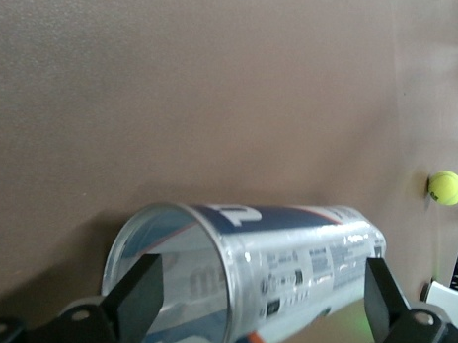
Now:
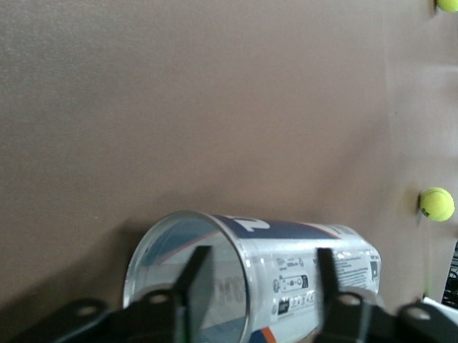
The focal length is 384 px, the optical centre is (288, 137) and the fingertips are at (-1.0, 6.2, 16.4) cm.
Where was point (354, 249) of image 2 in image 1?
[357, 234]
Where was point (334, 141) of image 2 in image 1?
[339, 122]
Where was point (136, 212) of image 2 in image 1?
[126, 201]
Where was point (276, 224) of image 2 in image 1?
[271, 213]
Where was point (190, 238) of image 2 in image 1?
[171, 229]
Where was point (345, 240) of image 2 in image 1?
[348, 224]
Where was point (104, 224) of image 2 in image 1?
[92, 213]
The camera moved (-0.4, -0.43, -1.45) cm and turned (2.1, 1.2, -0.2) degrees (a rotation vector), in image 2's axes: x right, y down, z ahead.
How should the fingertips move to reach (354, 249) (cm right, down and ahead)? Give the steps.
In image 1: (357, 234)
Lens distortion: small
Corrected for the turn = (357, 234) rotated by (-2.1, -1.2, 0.2) degrees = (349, 249)
Disparity in x = 349 − 354 = -5 px, too small to triangulate
Depth ≈ 24.8 cm
Right of the camera = (x − centre x) × depth / focal length = (354 − 288) × 24.8 / 384 = 4.3 cm
Down from the camera = (y − centre y) × depth / focal length = (249 − 137) × 24.8 / 384 = 7.2 cm
Offset = (right, down, depth) − fingertips = (4.3, 7.2, 24.8) − (-1.0, 6.2, 16.4) = (5.3, 1.0, 8.4) cm
Would the fingertips close on that exact spot? no
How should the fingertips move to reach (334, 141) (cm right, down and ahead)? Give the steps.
In image 1: (339, 122)
Lens distortion: small
Corrected for the turn = (339, 122) rotated by (-2.1, -1.2, 0.2) degrees = (331, 136)
Disparity in y = 136 − 141 = -5 px, too small to triangulate
Depth ≈ 39.8 cm
Right of the camera = (x − centre x) × depth / focal length = (334 − 288) × 39.8 / 384 = 4.8 cm
Down from the camera = (y − centre y) × depth / focal length = (141 − 137) × 39.8 / 384 = 0.4 cm
Offset = (right, down, depth) − fingertips = (4.8, 0.4, 39.8) − (-1.0, 6.2, 16.4) = (5.8, -5.8, 23.4) cm
Would the fingertips close on that exact spot? no
